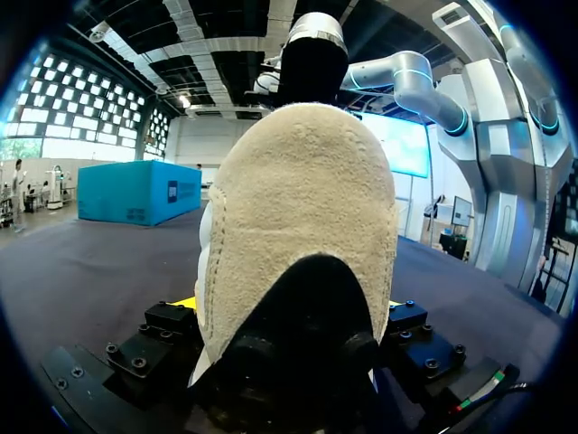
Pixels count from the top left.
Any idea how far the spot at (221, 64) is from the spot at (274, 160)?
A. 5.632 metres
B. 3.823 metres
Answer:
A. 5.632 metres
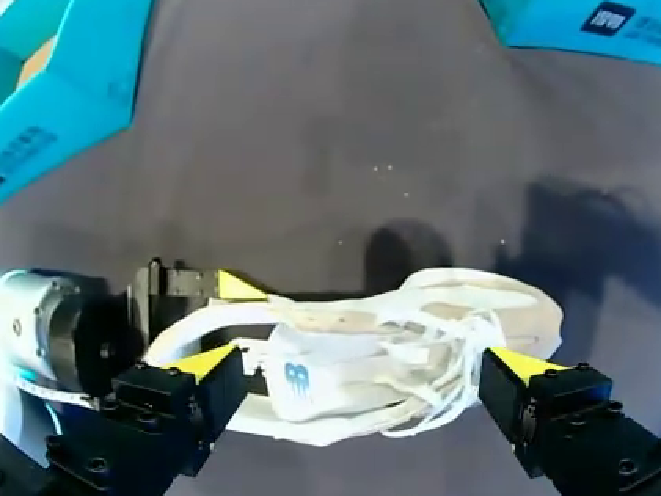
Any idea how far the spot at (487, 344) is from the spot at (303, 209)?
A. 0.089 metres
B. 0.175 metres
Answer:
B. 0.175 metres
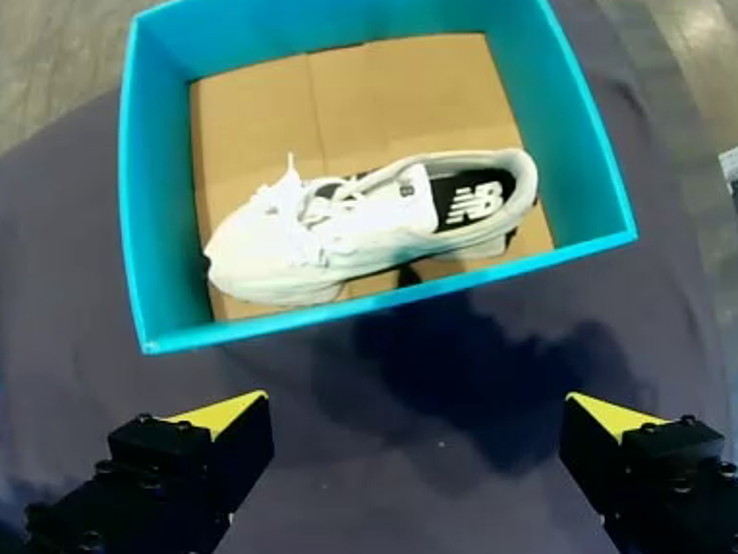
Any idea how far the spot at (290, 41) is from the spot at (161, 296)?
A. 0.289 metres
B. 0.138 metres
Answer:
A. 0.289 metres
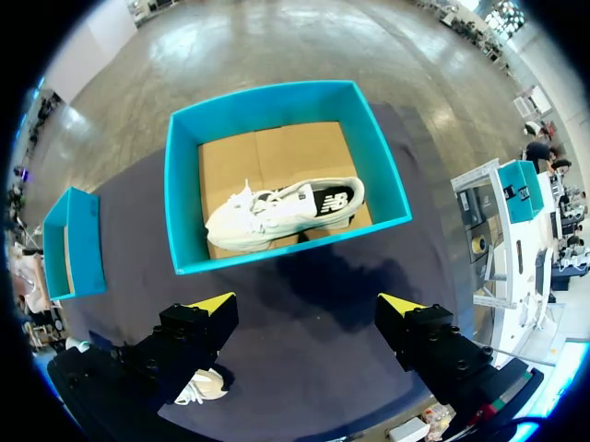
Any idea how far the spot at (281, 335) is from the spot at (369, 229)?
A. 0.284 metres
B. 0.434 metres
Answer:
A. 0.284 metres
